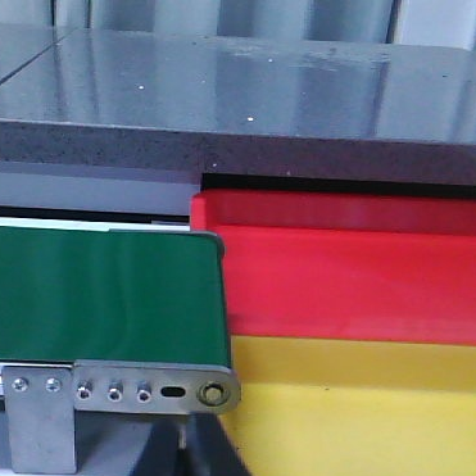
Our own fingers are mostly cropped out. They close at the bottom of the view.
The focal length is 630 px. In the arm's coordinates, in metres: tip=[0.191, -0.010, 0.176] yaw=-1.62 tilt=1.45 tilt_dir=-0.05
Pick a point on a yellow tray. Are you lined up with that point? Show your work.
Yellow tray: at (433, 467)
Going straight down, the gripper lands: below the image
Gap right in the image ≈ 0.133 m
Gap up in the image ≈ 0.173 m
Image right, in the arm's axes = (cos(yaw), sin(yaw)) = (cos(-1.62), sin(-1.62)) = (-0.049, -0.999)
Image up, in the arm's axes = (-sin(yaw), cos(yaw)) = (0.999, -0.049)
Move = gap right · image right + gap up · image up = 0.133 · (-0.049, -0.999) + 0.173 · (0.999, -0.049) = (0.166, -0.141) m
Goal = tip + move = (0.191, -0.010) + (0.166, -0.141) = (0.357, -0.151) m
Length of the move = √(0.166² + (-0.141)²) = 0.218 m
Lined up (within 0.02 m)? 0.218 ≥ 0.02, so no
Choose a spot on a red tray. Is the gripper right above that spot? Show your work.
Red tray: at (321, 266)
Going straight down, the gripper lands: below the image
Gap right in the image ≈ 0.116 m
Gap up in the image ≈ 0.407 m
Image right, in the arm's axes = (cos(yaw), sin(yaw)) = (cos(-1.62), sin(-1.62)) = (-0.049, -0.999)
Image up, in the arm's axes = (-sin(yaw), cos(yaw)) = (0.999, -0.049)
Move = gap right · image right + gap up · image up = 0.116 · (-0.049, -0.999) + 0.407 · (0.999, -0.049) = (0.401, -0.136) m
Goal = tip + move = (0.191, -0.010) + (0.401, -0.136) = (0.592, -0.146) m
Length of the move = √(0.401² + (-0.136)²) = 0.423 m
Lined up (within 0.02 m)? 0.423 ≥ 0.02, so no
